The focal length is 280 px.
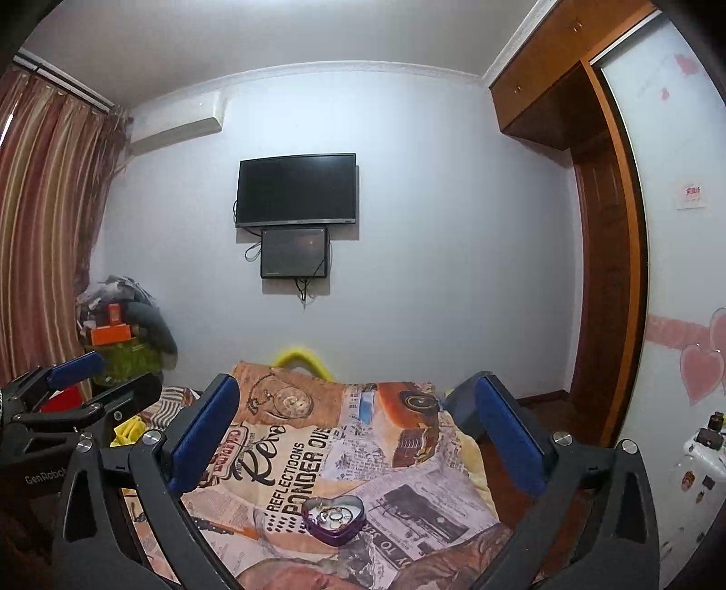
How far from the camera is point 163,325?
1535 millimetres

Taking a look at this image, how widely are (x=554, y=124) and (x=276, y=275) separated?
2.100 meters

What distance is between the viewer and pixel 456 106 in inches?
61.23

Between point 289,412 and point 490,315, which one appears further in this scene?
point 490,315

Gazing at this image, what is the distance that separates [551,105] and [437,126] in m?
0.805

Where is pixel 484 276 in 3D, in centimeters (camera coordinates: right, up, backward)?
(84.0, 15.2, -166.1)

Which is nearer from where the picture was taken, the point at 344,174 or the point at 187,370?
the point at 344,174

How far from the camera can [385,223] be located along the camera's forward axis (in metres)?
1.625

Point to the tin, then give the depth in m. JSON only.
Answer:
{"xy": [335, 520], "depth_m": 0.338}

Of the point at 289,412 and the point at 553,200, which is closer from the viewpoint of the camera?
the point at 289,412

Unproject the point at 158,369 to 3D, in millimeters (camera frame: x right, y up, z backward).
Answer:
(-1371, -482, -1577)

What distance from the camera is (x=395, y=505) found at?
390 mm

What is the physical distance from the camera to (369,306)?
166.5 centimetres

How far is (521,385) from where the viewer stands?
1741mm

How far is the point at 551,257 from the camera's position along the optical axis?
165.8cm

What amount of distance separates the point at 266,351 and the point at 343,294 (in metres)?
0.605

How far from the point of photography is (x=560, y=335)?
1.715 metres

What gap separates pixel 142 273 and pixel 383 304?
5.669ft
